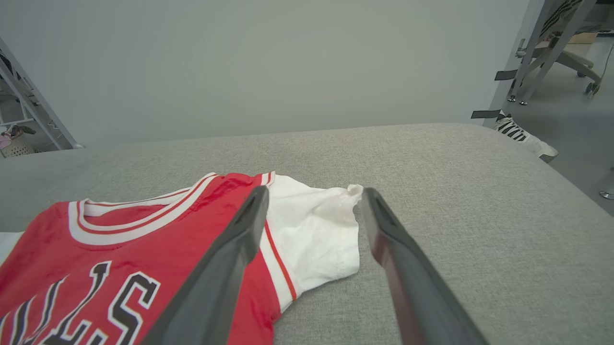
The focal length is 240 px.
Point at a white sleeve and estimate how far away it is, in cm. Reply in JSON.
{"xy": [312, 230], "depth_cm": 21.9}
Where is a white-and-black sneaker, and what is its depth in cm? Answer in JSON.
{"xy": [506, 126], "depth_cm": 67.0}
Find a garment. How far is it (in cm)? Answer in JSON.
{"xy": [103, 258], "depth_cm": 17.5}
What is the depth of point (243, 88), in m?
0.558
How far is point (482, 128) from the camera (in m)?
0.396
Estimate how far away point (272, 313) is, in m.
0.160
